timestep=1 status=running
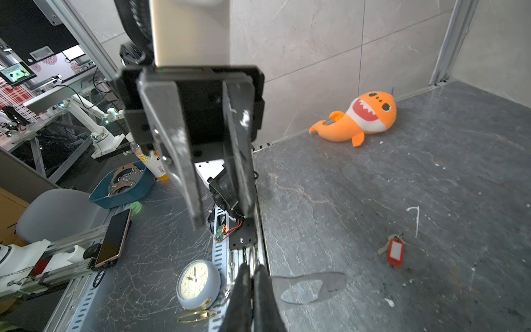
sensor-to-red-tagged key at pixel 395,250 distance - 34.5 cm
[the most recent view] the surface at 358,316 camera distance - 30.5 cm
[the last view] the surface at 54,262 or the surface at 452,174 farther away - the surface at 54,262
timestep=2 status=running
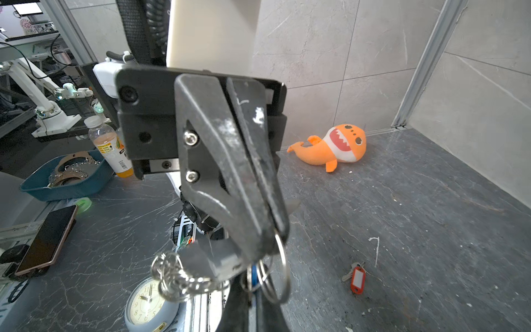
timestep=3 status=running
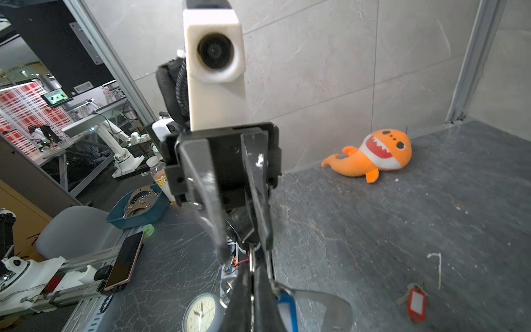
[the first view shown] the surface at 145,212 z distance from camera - 64.4 cm
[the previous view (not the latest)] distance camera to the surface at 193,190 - 10.1 cm
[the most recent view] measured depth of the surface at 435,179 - 48.7 cm
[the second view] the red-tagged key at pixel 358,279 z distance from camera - 36.5 cm
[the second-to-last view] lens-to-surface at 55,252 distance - 44.1 cm
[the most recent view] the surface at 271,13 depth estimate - 50.7 cm
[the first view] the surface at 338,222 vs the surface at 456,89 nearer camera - the surface at 338,222
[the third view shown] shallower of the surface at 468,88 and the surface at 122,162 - the surface at 468,88
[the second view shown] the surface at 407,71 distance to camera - 65.3 cm
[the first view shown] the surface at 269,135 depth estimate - 75.4 cm
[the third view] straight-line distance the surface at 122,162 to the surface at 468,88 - 161.3 cm
